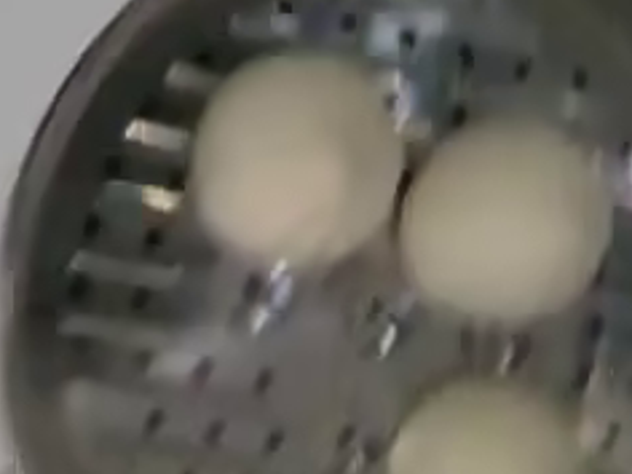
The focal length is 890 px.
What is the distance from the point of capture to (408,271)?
0.363 meters

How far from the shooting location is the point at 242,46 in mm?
338

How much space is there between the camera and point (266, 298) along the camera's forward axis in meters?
0.351

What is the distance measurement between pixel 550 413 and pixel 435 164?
105 millimetres

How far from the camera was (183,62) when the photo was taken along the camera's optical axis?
0.329 m

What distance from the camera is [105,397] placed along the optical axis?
33.2 cm

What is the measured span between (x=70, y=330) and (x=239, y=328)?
6.6cm

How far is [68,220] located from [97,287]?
1.13 inches

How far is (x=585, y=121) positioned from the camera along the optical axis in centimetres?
39.0

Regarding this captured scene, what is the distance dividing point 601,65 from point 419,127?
3.08 inches

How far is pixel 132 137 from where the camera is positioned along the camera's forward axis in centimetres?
32.6

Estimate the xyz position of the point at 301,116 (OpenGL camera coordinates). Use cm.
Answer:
(-0.7, 4.0, -31.1)

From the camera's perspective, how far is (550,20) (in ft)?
1.245

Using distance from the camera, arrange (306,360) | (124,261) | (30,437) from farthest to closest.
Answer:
(306,360), (124,261), (30,437)

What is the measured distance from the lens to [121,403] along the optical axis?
1.098ft

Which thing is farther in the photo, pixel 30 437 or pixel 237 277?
pixel 237 277

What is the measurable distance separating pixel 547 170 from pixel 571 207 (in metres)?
0.015

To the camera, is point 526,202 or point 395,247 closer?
point 526,202

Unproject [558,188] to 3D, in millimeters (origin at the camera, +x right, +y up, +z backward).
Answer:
(81, 16, -336)

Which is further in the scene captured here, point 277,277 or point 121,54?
point 277,277

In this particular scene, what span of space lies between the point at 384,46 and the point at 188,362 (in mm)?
142

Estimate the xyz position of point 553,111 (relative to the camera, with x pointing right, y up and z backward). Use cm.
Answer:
(9.0, 4.9, -38.5)

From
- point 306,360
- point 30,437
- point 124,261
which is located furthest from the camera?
point 306,360
